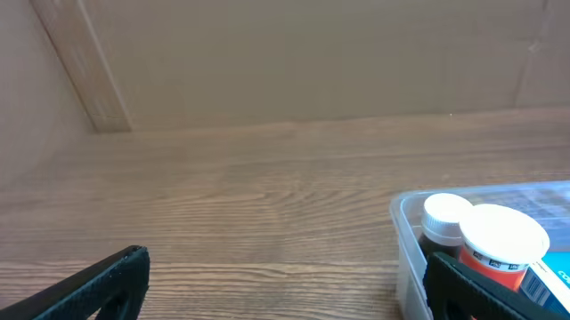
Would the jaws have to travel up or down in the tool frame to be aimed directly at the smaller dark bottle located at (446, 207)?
Down
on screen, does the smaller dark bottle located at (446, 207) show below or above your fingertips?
Above
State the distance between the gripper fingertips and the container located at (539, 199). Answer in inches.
8.9 in
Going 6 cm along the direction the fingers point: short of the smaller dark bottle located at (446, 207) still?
Yes
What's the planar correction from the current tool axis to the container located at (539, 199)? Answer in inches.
Right by 7.5 in, down by 1.9 in
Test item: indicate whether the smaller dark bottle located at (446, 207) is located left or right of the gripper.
Right
